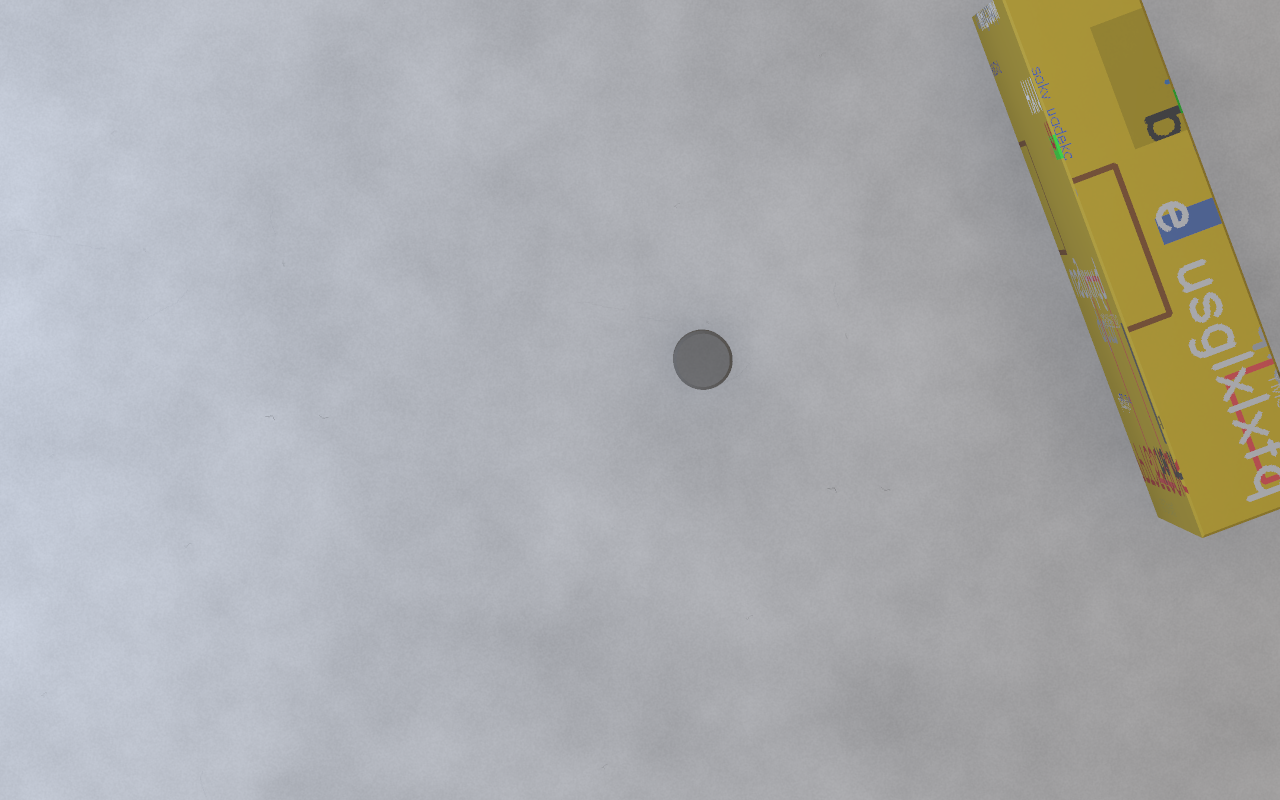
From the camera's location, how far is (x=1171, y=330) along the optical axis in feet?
3.62

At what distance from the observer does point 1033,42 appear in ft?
3.61

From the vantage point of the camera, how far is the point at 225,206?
3.943 feet

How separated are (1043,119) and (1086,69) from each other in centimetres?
2.1

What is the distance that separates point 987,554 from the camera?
120.5 cm

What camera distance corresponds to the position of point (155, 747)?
1208mm

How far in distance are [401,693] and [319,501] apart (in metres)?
0.07

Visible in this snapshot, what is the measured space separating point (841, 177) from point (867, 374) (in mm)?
66

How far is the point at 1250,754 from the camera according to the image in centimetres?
120.7

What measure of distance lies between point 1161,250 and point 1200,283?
0.051ft

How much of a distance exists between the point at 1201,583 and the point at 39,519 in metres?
0.39

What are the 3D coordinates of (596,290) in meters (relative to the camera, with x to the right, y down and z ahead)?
(-0.014, -0.036, 1.202)

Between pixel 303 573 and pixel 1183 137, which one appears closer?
pixel 1183 137

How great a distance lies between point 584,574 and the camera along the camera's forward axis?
47.47 inches

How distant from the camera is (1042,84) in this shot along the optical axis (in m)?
1.10

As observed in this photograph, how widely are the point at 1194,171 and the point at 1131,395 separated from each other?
0.276ft

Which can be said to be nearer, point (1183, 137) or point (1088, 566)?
point (1183, 137)

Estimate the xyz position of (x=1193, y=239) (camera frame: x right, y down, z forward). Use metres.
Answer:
(0.168, -0.049, 1.104)

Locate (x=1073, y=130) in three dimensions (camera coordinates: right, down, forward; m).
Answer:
(0.131, -0.082, 1.102)

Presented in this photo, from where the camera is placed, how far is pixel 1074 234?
1.14 metres
